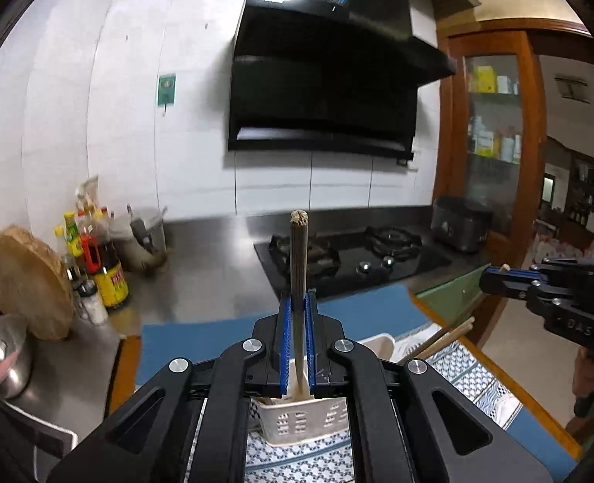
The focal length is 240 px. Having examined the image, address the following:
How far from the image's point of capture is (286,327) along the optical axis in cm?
9.1

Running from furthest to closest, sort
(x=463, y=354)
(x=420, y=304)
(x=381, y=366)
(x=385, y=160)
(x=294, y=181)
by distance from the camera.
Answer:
1. (x=385, y=160)
2. (x=294, y=181)
3. (x=420, y=304)
4. (x=463, y=354)
5. (x=381, y=366)

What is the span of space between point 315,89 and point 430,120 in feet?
2.59

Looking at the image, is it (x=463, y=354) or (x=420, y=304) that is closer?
(x=463, y=354)

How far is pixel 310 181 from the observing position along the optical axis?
3.366ft

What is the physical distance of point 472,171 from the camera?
1.06 meters

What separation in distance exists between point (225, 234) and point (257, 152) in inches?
14.15

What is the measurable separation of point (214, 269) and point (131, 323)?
1.150 feet

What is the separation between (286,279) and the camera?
0.74 metres

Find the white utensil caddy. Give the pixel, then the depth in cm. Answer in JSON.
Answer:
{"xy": [303, 416], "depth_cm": 22.4}

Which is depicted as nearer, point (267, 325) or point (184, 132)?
point (267, 325)

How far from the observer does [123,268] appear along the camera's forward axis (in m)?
0.69

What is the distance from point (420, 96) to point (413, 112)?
21.8 centimetres

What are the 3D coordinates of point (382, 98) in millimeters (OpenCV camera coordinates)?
(382, -642, 879)

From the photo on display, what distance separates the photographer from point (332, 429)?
0.871 feet

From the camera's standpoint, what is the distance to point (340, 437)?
0.873 feet

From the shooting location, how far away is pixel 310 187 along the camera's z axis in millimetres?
1035

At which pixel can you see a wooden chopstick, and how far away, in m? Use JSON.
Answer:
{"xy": [297, 258], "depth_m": 0.098}

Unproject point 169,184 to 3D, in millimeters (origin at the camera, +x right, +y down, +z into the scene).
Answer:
(-504, -223, 829)

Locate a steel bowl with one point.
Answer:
(3, 355)
